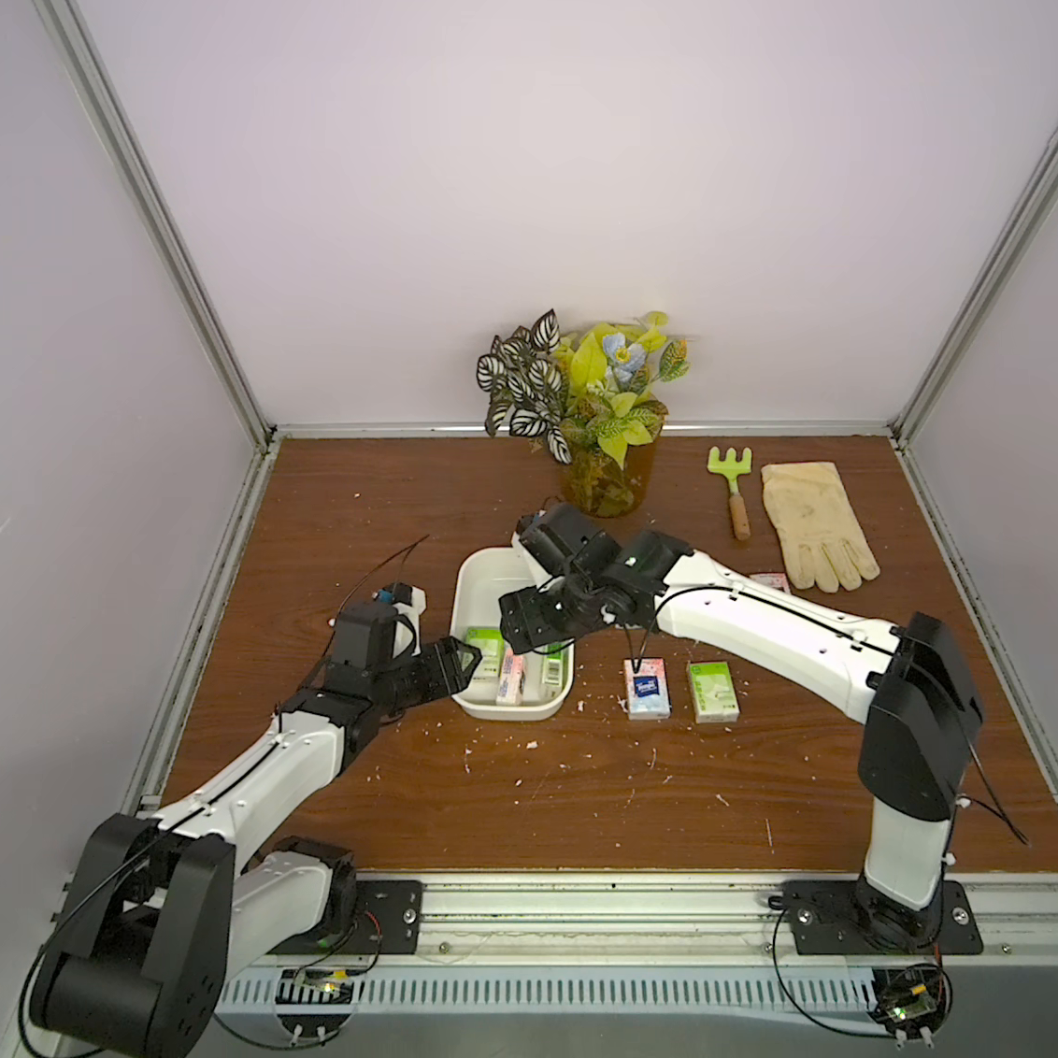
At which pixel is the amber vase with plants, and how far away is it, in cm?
(592, 391), 98.4 cm
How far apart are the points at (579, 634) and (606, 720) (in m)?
0.212
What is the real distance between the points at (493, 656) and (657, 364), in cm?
48.0
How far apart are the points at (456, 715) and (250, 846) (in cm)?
42.1
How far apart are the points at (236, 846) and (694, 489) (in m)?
0.871
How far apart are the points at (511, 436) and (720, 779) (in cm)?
52.3
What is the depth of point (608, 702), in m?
0.912
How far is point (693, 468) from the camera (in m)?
1.180
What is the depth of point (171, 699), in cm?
97.5
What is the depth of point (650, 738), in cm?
87.9
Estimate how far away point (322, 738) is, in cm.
59.5
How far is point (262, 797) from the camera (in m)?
0.507
